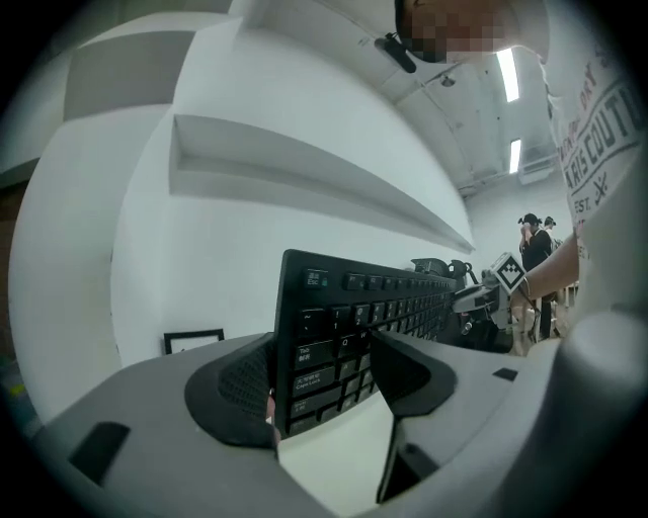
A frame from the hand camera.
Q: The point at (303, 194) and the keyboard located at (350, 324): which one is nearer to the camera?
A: The keyboard located at (350, 324).
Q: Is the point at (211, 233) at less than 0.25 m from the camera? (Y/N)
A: N.
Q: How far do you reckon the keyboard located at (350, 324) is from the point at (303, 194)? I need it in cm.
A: Around 56.6 cm.
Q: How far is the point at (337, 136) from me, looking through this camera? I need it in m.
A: Around 0.472 m.
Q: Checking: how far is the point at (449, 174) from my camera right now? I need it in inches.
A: Around 89.1 in.
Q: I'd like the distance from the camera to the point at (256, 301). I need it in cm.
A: Around 40.1 cm.
